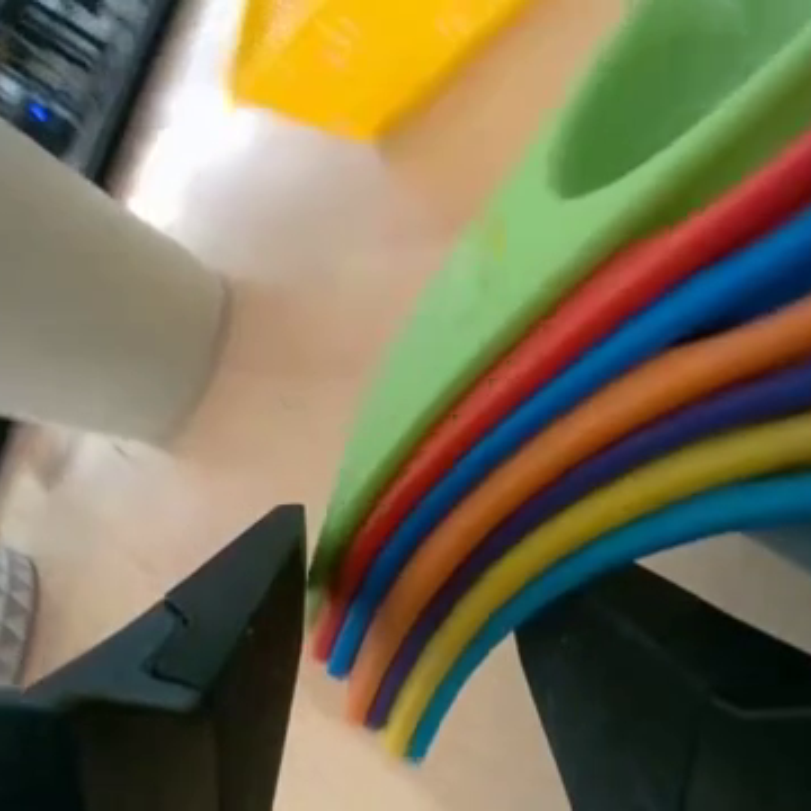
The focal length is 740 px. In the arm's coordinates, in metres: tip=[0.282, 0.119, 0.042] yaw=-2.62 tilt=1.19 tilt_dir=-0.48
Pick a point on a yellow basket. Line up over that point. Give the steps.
Yellow basket: at (341, 59)
Going straight down, the gripper lands at: (636, 591)
Offset right in the picture ≈ -0.045 m
Offset up in the picture ≈ 0.181 m
Picture right, in the arm's axes = (cos(yaw), sin(yaw)) = (cos(-2.62), sin(-2.62)) = (-0.867, -0.498)
Picture up, in the arm's axes = (-sin(yaw), cos(yaw)) = (0.498, -0.867)
Move = offset right × picture right + offset up × picture up = -0.045 × (-0.867, -0.498) + 0.181 × (0.498, -0.867) = (0.129, -0.135) m
Target = tip + move = (0.282, 0.119) + (0.129, -0.135) = (0.411, -0.016) m
Distance to move = √(0.129² + (-0.135)²) = 0.187 m
Lined up before moving (within 0.02 m)? 0.187 ≥ 0.02, so no
